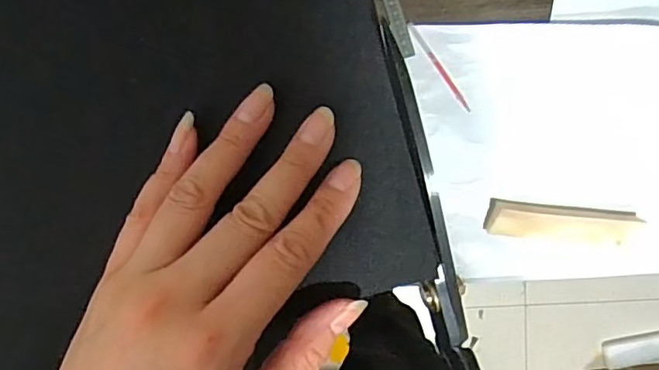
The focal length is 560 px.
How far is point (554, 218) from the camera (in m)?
0.543
